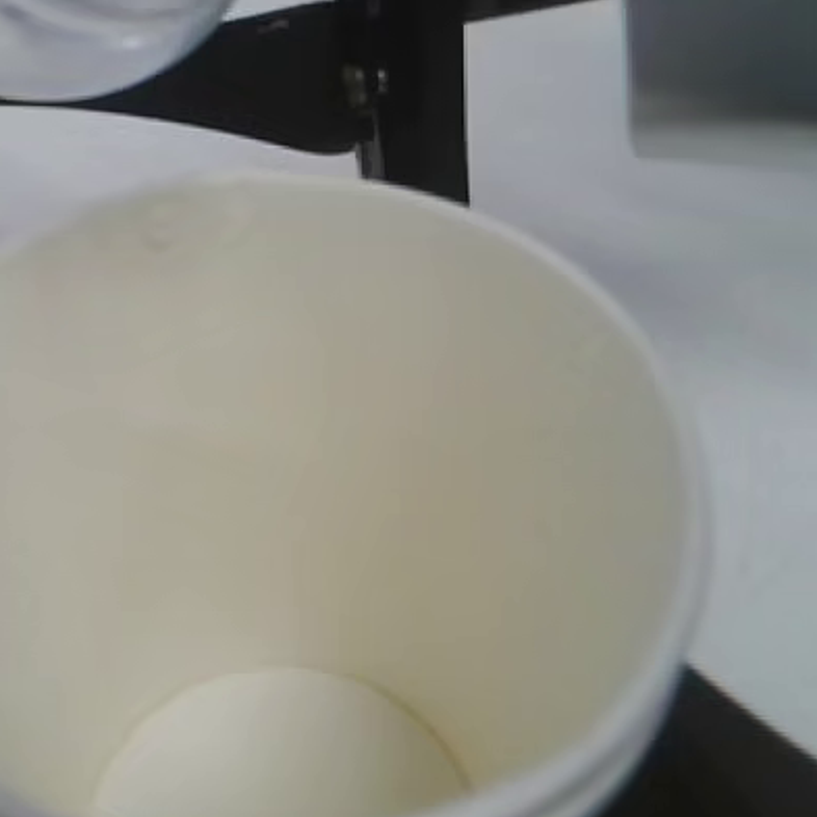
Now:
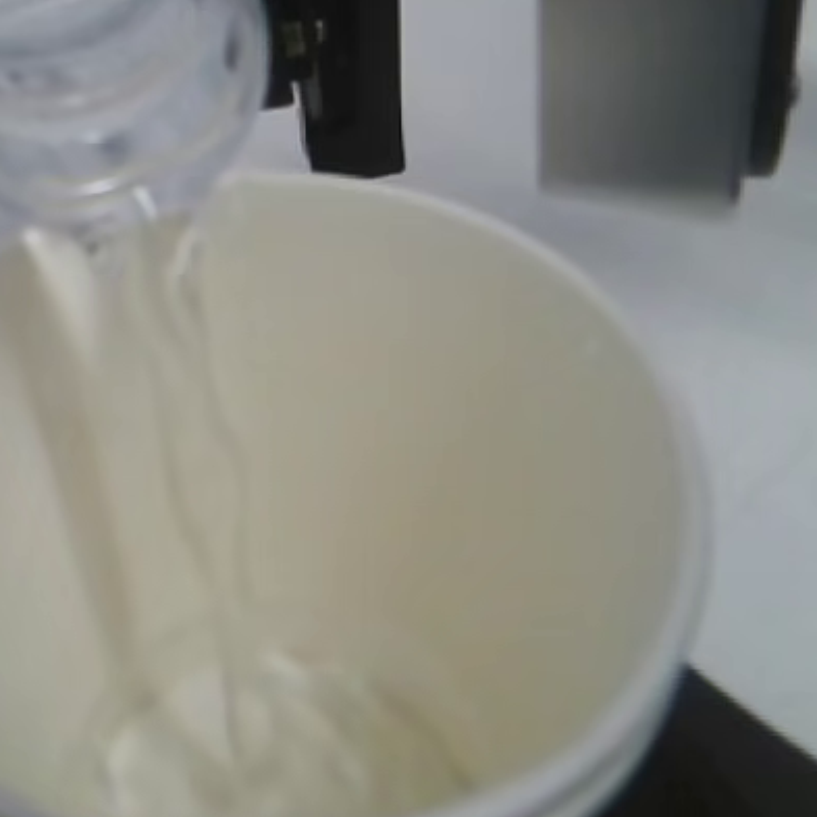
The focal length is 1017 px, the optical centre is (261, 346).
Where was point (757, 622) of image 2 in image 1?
[796, 673]
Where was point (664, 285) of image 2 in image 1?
[699, 331]
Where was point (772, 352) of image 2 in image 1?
[809, 400]
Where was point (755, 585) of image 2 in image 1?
[794, 635]
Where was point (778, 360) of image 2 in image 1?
[815, 409]
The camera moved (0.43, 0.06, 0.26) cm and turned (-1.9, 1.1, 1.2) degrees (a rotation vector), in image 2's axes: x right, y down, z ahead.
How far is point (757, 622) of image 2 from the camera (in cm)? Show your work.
Same point in image 1: (796, 673)
Lens distortion: small
Without the rotation = (796, 673) rotated by (1.9, -1.1, -1.2) degrees = (772, 622)
Parallax in x = 772 - 757 = 15 px
Pixels from centre = 772 - 261 = 511 px
Depth = (focal length * move right - pixels from centre * move ahead) / parallax = (1017 * 0.43 - 511 * 0.26) / 15 = (437.31 - 132.86) / 15 = 304.45 / 15 = 20.3 cm
